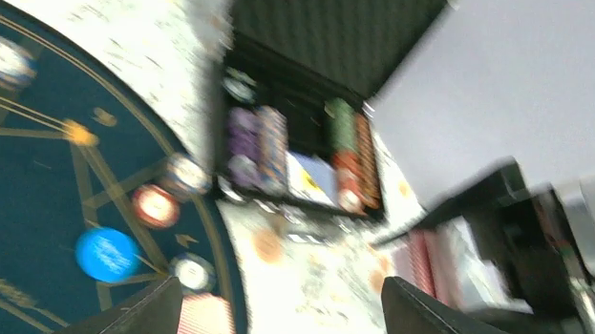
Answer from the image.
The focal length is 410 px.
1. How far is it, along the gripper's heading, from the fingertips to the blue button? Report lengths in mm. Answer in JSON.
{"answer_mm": 147}
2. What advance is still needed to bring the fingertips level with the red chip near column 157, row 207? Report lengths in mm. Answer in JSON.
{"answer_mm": 200}
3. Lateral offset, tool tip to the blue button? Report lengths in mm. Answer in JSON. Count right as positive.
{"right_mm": -167}
